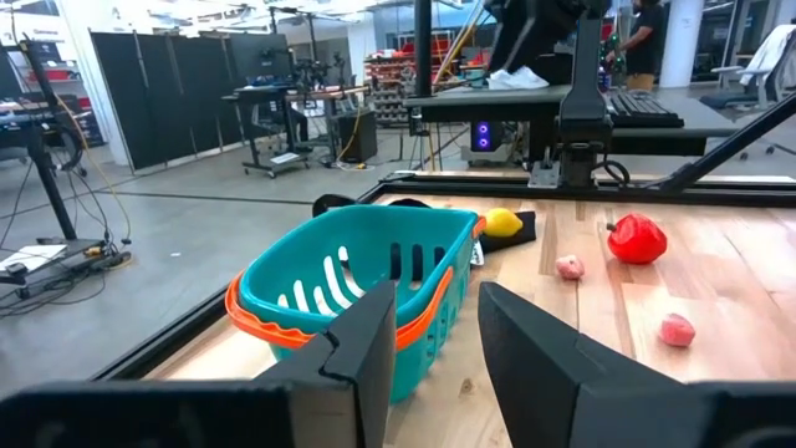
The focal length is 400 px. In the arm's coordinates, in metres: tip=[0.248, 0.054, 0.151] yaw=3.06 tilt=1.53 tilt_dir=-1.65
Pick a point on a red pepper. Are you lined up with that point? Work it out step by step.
Red pepper: at (637, 238)
Where the gripper would land if lowered vertically: below the picture
Error right in the picture ≈ 0.254 m
Error up in the picture ≈ 0.335 m
Picture right, in the arm's axes = (cos(yaw), sin(yaw)) = (cos(3.06), sin(3.06)) = (-0.997, 0.082)
Picture up, in the arm's axes = (-sin(yaw), cos(yaw)) = (-0.082, -0.997)
Move = error right × picture right + error up × picture up = 0.254 × (-0.997, 0.082) + 0.335 × (-0.082, -0.997) = (-0.281, -0.313) m
New position = tip + move = (0.248, 0.054) + (-0.281, -0.313) = (-0.033, -0.259) m
Distance to move = √((-0.281)² + (-0.313)²) = 0.421 m
Lined up (within 0.02 m)? 0.421 ≥ 0.02, so no
